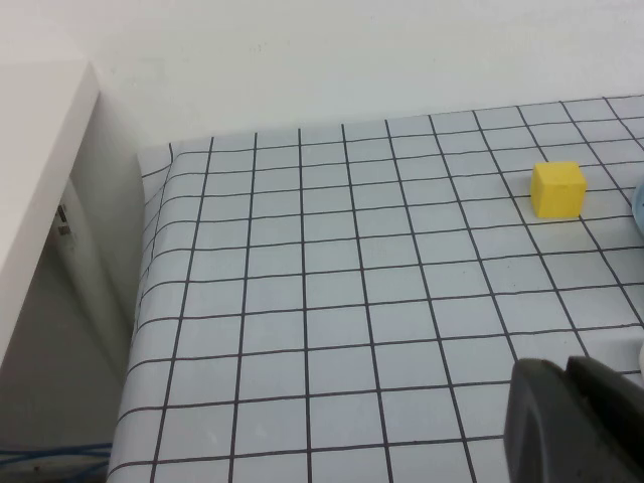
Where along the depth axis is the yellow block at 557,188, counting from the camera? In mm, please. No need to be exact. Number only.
534
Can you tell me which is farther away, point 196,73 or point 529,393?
point 196,73
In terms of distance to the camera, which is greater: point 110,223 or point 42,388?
point 42,388
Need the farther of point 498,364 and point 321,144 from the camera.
point 321,144
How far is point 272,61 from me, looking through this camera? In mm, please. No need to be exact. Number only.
658
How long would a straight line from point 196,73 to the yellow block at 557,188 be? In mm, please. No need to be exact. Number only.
386
